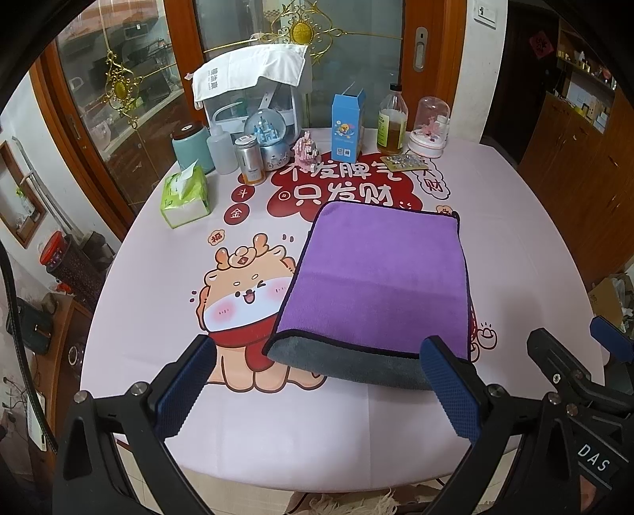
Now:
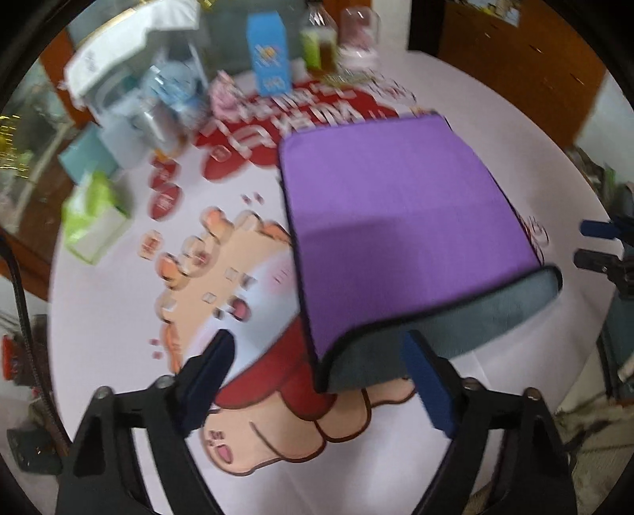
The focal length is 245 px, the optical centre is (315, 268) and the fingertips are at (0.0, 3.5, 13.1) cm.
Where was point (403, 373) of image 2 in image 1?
[311, 368]
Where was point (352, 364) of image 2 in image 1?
[285, 347]
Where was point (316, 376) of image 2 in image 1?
[265, 345]
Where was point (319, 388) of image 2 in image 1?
[264, 352]
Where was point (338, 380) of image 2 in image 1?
[274, 352]
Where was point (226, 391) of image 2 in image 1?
[220, 334]
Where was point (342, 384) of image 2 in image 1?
[275, 355]
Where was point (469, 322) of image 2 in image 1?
[368, 363]
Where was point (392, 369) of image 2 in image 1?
[304, 362]
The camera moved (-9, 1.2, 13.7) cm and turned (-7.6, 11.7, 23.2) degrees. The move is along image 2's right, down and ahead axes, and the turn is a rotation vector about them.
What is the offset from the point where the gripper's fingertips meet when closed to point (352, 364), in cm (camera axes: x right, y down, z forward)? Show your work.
Same point in image 1: (285, 347)
Lens distortion: small
Corrected for the turn = (285, 347) rotated by (7.6, -11.7, -23.2) degrees = (263, 330)
Parallax in x = 263 - 352 = -89 px
Pixels from centre = 263 - 315 = -52 px
Depth = (focal length * move right - pixels from centre * move ahead) / parallax = (245 * (-9) - (-52) * 13.7) / (-89) = (-2205 - (-712.4)) / (-89) = -1492.6 / (-89) = 16.8 cm
Right of the camera ≈ 2.7 cm
Down from the camera ≈ 7.0 cm
Offset = (right, down, depth) - fingertips = (2.7, 7.0, 16.8) - (0.0, 3.5, 13.1) = (2.7, 3.5, 3.7) cm
Would closing now pinch that exact spot? no
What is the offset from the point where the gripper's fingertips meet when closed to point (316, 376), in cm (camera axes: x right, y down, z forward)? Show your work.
Same point in image 1: (265, 345)
Lens distortion: small
Corrected for the turn = (265, 345) rotated by (7.6, -11.7, -23.2) degrees = (244, 338)
Parallax in x = 244 - 316 = -72 px
Pixels from centre = 244 - 315 = -71 px
Depth = (focal length * move right - pixels from centre * move ahead) / parallax = (245 * (-9) - (-71) * 13.7) / (-72) = (-2205 - (-972.7)) / (-72) = -1232.3 / (-72) = 17.1 cm
Right of the camera ≈ 0.1 cm
Down from the camera ≈ 8.1 cm
Offset = (right, down, depth) - fingertips = (0.1, 8.1, 17.1) - (0.0, 3.5, 13.1) = (0.1, 4.6, 4.0) cm
Would closing now pinch that exact spot? no
